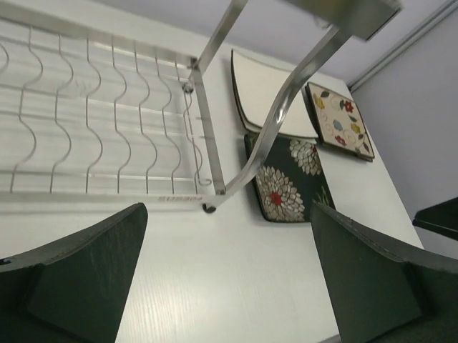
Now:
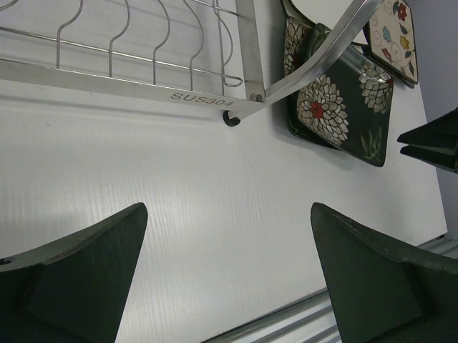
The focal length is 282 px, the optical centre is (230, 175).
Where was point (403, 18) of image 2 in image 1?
[351, 111]
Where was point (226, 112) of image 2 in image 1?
[204, 204]
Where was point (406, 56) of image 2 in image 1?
[360, 138]
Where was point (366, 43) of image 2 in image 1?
[316, 135]
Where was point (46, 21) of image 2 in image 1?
[78, 163]
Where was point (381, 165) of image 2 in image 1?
hidden
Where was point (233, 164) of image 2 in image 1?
[213, 243]
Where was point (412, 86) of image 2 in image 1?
[371, 161]
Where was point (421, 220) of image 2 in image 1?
hidden
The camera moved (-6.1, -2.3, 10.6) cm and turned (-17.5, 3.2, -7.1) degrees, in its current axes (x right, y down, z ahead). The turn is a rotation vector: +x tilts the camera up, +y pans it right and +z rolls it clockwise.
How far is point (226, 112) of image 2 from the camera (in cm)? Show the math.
Same point in image 1: (204, 204)
Lens distortion: small
Corrected for the turn = (204, 204) rotated by (17.5, -3.2, 7.1) degrees = (189, 112)
Parallax in x = 189 - 226 = -37 px
Pixels from centre = 189 - 230 = -41 px
Depth = (focal length × move right - pixels from centre × move ahead) / parallax = (282 × (-6.1) - (-41) × 10.6) / (-37) = (-1720.2 - (-434.6)) / (-37) = -1285.6 / (-37) = 34.7 cm
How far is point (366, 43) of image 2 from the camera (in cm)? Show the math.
Same point in image 1: (316, 135)
Lens distortion: small
Corrected for the turn = (316, 135) rotated by (17.5, -3.2, 7.1) degrees = (316, 53)
Parallax in x = 316 - 366 = -50 px
Pixels from centre = 316 - 230 = 86 px
Depth = (focal length × move right - pixels from centre × move ahead) / parallax = (282 × (-6.1) - 86 × 10.6) / (-50) = (-1720.2 - 911.6) / (-50) = -2631.8 / (-50) = 52.6 cm
